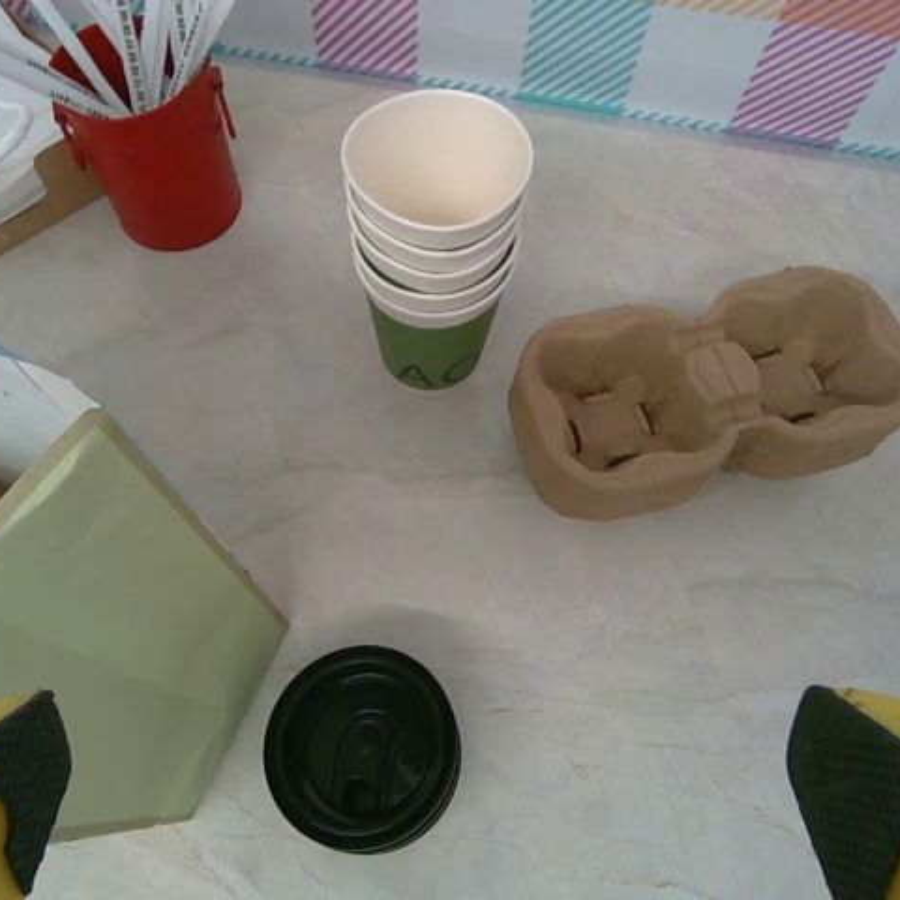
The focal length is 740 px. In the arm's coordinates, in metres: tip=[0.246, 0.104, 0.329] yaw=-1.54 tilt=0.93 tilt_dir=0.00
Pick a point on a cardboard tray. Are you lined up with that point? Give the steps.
Cardboard tray: pixel (720, 390)
Where the gripper would land if lowered straight down: (403, 800)
Offset right in the picture ~ 0.164 m
Offset up in the picture ~ 0.191 m
Picture right, in the arm's axes = (cos(yaw), sin(yaw)) = (cos(-1.54), sin(-1.54)) = (0.031, -1.000)
Picture up, in the arm's axes = (-sin(yaw), cos(yaw)) = (1.000, 0.031)
Move = offset right * picture right + offset up * picture up = 0.164 * (0.031, -1.000) + 0.191 * (1.000, 0.031) = (0.196, -0.158) m
Goal = tip + move = (0.246, 0.104) + (0.196, -0.158) = (0.442, -0.054) m
Length of the move = sqrt(0.196**2 + (-0.158)**2) = 0.252 m
Lined up (within 0.02 m)? 0.252 >= 0.02, so no
